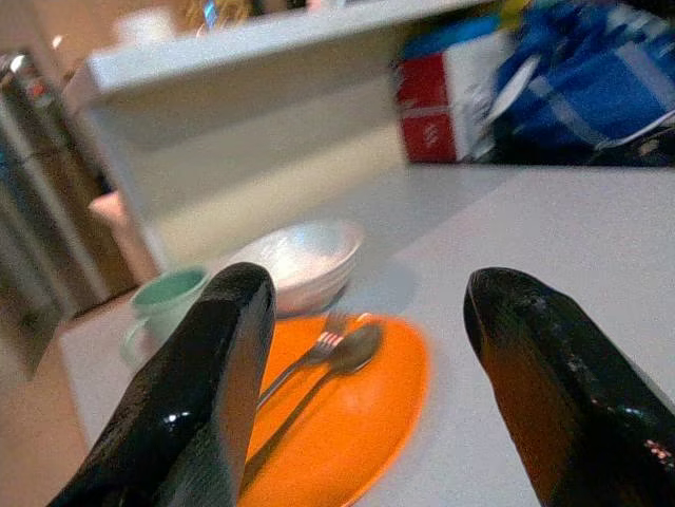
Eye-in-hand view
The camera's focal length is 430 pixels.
spoon pixel = [355, 346]
depth of the spot at [267, 459] = 292 mm.
fork position in the image = [317, 346]
